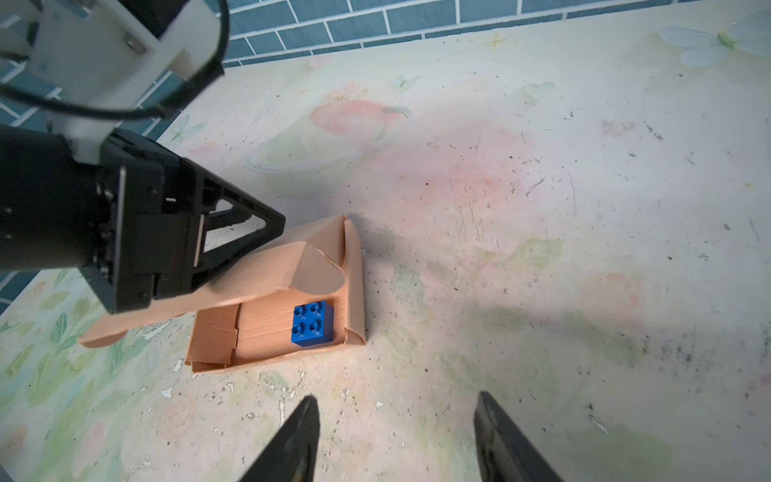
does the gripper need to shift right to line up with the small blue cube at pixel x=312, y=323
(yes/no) no
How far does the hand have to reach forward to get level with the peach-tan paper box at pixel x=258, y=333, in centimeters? 15 centimeters
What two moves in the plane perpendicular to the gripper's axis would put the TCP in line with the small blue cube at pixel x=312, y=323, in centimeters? 7 centimeters to the left, 8 centimeters down
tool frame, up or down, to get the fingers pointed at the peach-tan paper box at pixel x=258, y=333 down
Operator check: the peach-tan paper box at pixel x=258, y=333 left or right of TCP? left
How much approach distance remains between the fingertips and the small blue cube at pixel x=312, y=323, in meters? 0.13 meters
